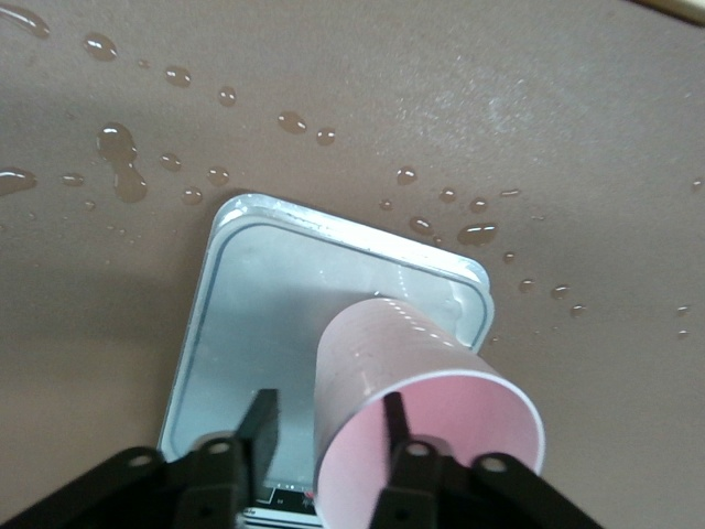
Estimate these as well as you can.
What side-to-side motion aligns the claw with the pink cup?
Answer: right: 1.9 centimetres
My hand camera: how far up or down to the pink cup from my aim?
Answer: up: 3.6 centimetres
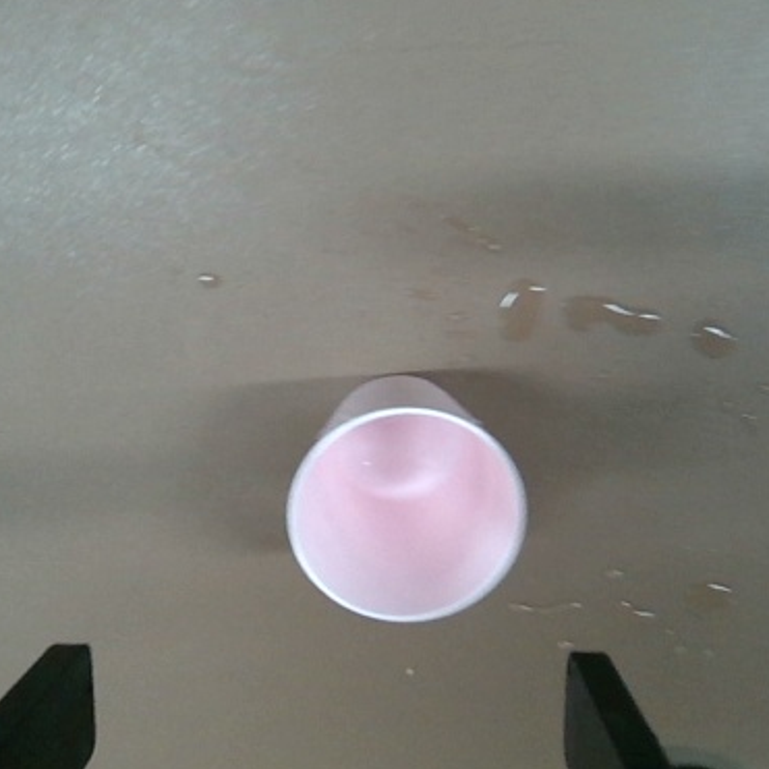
What side-to-side motion aligns the claw with the pink cup?
Answer: right: 2.0 centimetres
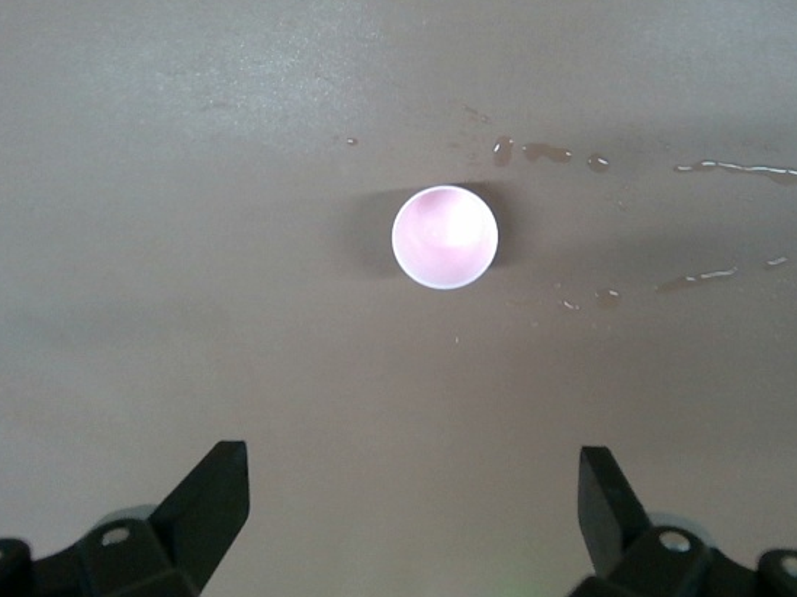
What side-to-side motion aligns the claw with the pink cup?
Answer: right: 0.4 centimetres
